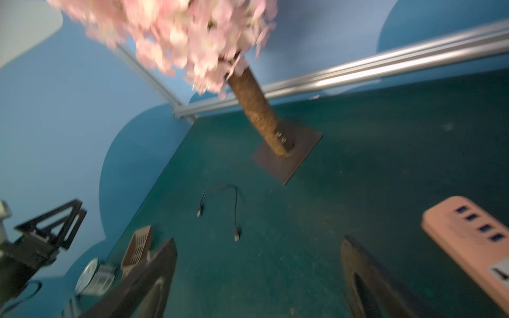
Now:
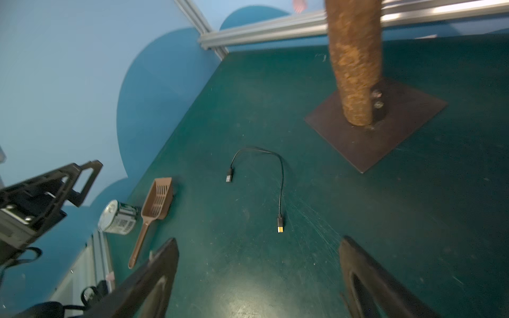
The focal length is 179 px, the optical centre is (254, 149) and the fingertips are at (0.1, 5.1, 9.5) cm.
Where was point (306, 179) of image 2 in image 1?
[252, 198]
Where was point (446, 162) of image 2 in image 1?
[324, 166]
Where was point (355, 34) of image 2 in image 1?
[251, 106]
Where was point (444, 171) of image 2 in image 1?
[323, 172]
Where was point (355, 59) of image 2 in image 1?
[257, 117]
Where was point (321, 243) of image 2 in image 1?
[263, 239]
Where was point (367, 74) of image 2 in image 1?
[268, 124]
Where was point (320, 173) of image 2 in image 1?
[260, 191]
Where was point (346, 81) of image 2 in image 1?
[259, 129]
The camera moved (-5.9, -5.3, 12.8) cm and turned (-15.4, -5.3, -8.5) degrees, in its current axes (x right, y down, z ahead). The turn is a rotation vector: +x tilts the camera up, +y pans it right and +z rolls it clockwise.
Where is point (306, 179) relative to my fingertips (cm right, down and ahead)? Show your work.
Match in image 1: (252, 198)
Lens distortion: small
Without the rotation = (252, 198) rotated by (15.4, 5.3, 8.5) degrees = (265, 149)
Disparity in x = 265 - 306 = -41 px
Pixels from centre = 265 - 254 = 11 px
Depth = (focal length * move right - pixels from centre * move ahead) / disparity = (179 * (-5.9) - 11 * 12.8) / (-41) = (-1056.1 - 140.8) / (-41) = -1196.9 / (-41) = 29.2 cm
Right of the camera ≈ 8.5 cm
Down from the camera ≈ 4.6 cm
From the fingertips = (right, down, depth) - fingertips = (8.5, 4.6, 29.2) - (0.1, 5.1, 9.5) = (8.4, -0.5, 19.7) cm
Between the fingers? no
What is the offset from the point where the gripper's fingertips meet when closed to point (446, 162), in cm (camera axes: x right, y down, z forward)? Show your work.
Match in image 1: (324, 166)
Lens distortion: small
Without the rotation = (324, 166) rotated by (15.4, 5.3, 8.5) degrees = (344, 129)
Disparity in x = 344 - 446 = -102 px
Pixels from centre = 344 - 254 = 90 px
Depth = (focal length * move right - pixels from centre * move ahead) / disparity = (179 * (-5.9) - 90 * 12.8) / (-102) = (-1056.1 - 1152) / (-102) = -2208.1 / (-102) = 21.6 cm
Right of the camera = (x - centre x) * depth / focal length = (446 - 254) * 21.6 / 179 = 23.2 cm
Down from the camera = (y - centre y) * depth / focal length = (162 - 149) * 21.6 / 179 = 1.6 cm
From the fingertips = (right, down, depth) - fingertips = (23.2, 1.6, 21.6) - (0.1, 5.1, 9.5) = (23.1, -3.5, 12.1) cm
Between the fingers? no
